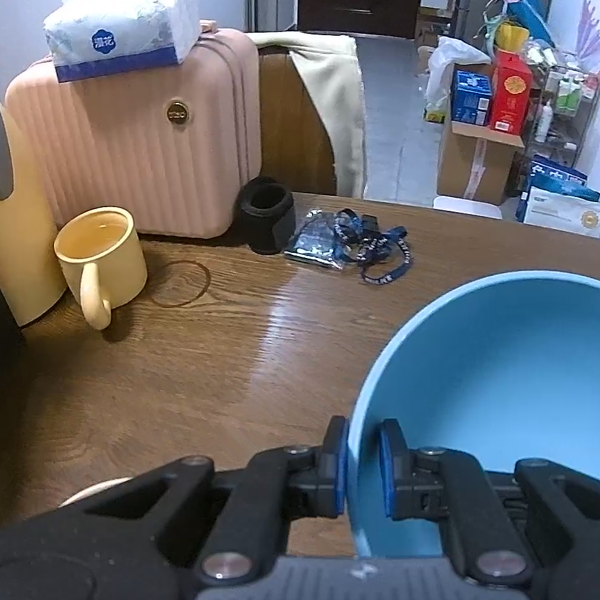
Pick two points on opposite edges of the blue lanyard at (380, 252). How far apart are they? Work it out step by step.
Actual span ~ 9.4 cm
Edge pixels: (337, 238), (412, 263)
Span in the image = sqrt((412 - 337)**2 + (263 - 238)**2) = 79 px
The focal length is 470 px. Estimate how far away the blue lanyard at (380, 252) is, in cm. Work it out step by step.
Depth = focal length * actual span / span in the image = 470 * 9.4 / 79 = 55.9 cm
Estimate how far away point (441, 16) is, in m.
3.917
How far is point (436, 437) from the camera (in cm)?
18.9
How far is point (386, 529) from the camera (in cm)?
14.8
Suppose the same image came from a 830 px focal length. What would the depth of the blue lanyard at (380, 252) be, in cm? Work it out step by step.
Depth = focal length * actual span / span in the image = 830 * 9.4 / 79 = 98.8 cm
